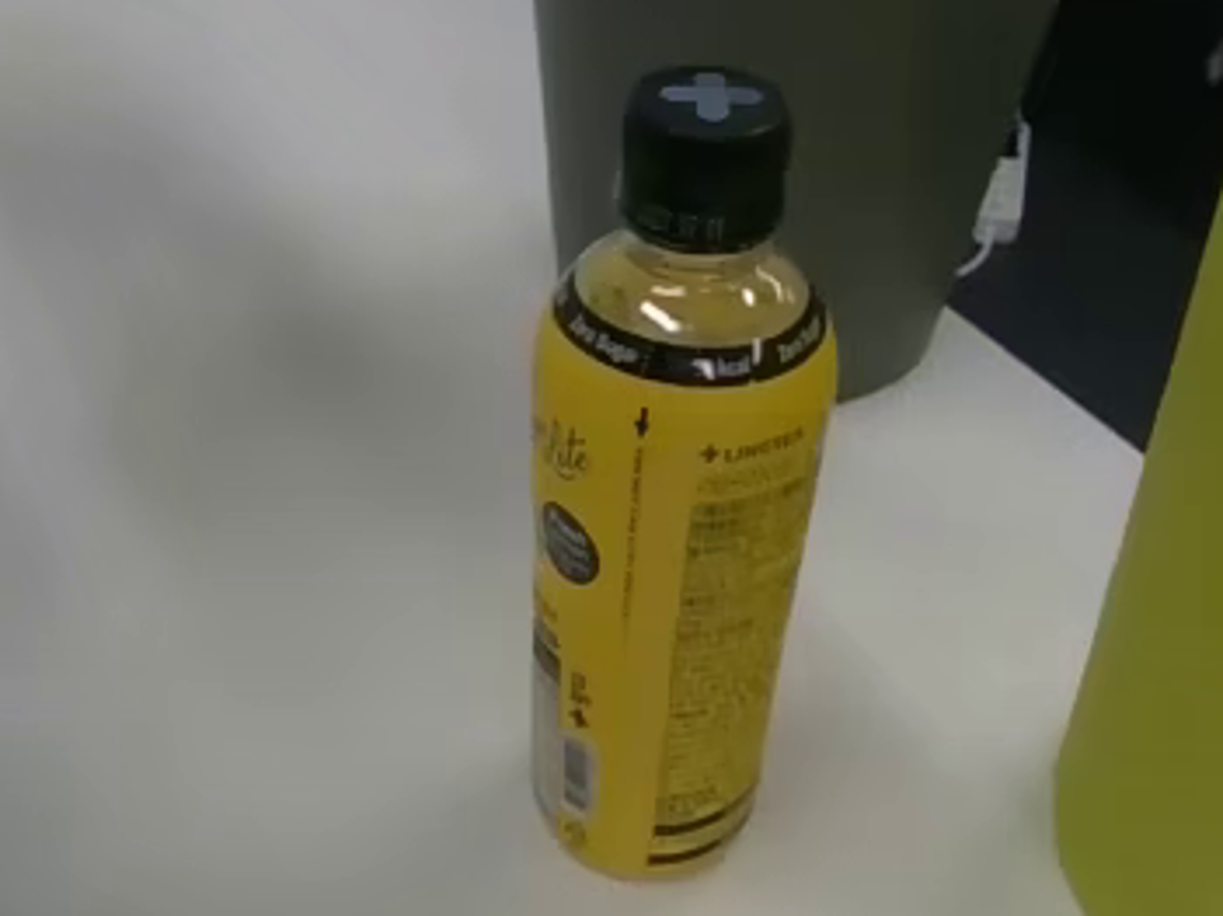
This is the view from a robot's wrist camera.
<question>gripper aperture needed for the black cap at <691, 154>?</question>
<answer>3 cm</answer>
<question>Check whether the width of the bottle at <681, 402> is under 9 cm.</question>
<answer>yes</answer>
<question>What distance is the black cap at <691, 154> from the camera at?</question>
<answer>24 cm</answer>
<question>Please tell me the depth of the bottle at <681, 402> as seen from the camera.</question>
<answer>26 cm</answer>
